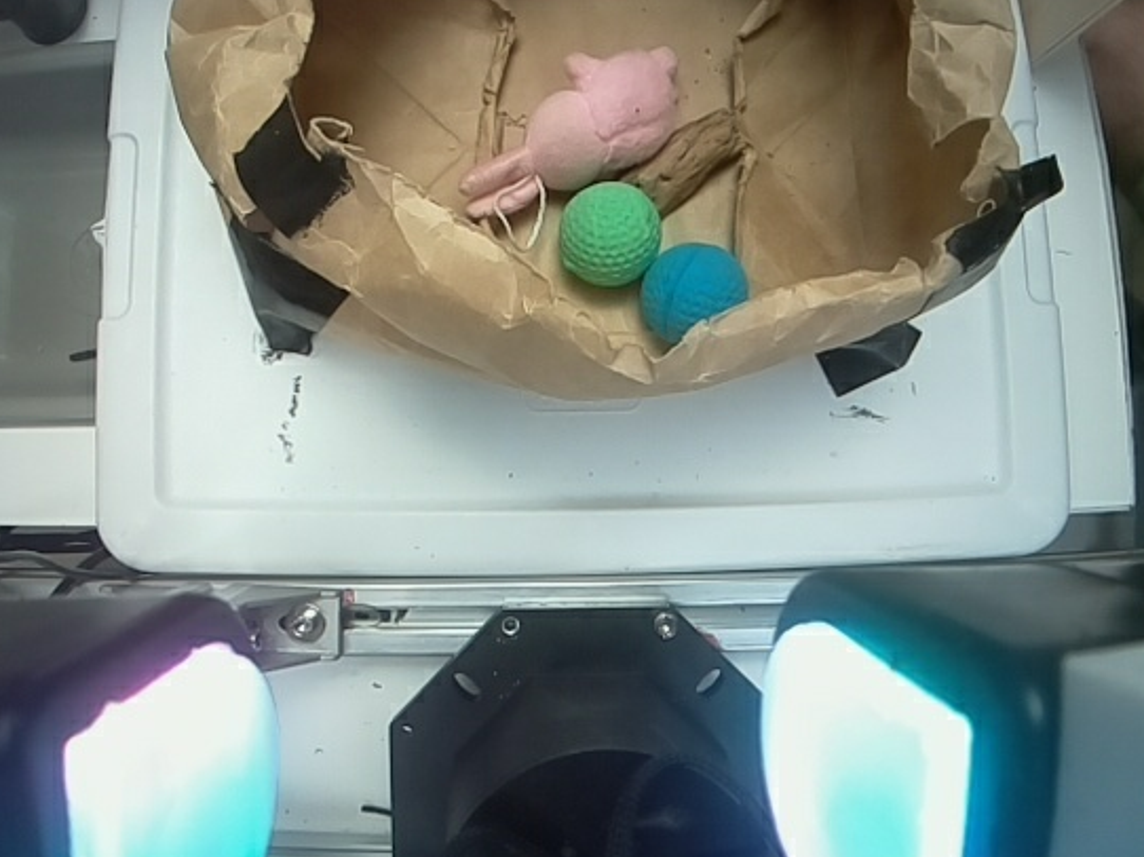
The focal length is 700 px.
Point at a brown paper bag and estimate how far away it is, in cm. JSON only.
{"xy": [378, 24], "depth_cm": 29.4}
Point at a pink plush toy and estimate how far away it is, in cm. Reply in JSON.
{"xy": [602, 127], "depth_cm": 25.9}
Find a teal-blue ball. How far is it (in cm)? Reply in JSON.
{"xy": [697, 281], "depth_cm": 25.2}
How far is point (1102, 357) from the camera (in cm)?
27.6
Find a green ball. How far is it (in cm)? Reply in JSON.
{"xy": [613, 222], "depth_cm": 25.8}
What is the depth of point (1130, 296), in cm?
29.5
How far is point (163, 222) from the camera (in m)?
0.29
